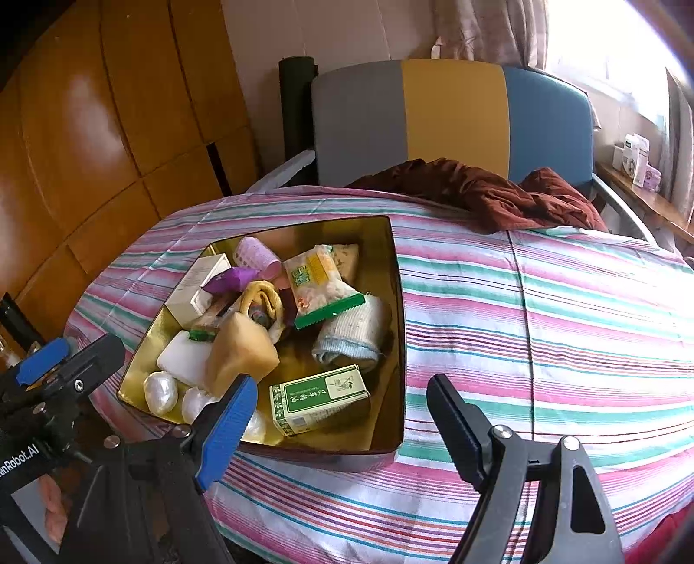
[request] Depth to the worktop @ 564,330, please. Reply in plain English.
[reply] The worktop @ 564,330 is at a depth of 21.6 cm.
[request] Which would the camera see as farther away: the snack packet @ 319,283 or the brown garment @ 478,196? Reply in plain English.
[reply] Of the snack packet @ 319,283 and the brown garment @ 478,196, the more distant from the viewpoint is the brown garment.
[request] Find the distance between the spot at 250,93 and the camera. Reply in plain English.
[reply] The camera sees the spot at 250,93 at a depth of 105.3 cm.
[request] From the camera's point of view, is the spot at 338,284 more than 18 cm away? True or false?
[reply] true
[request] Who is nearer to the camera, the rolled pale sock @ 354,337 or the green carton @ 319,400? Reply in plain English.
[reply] The nearer to the camera, of the rolled pale sock @ 354,337 and the green carton @ 319,400, is the green carton.
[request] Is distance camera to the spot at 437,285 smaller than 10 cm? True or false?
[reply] false
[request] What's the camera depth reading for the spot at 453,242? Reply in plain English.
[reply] From the lens, the spot at 453,242 is about 34.6 cm away.
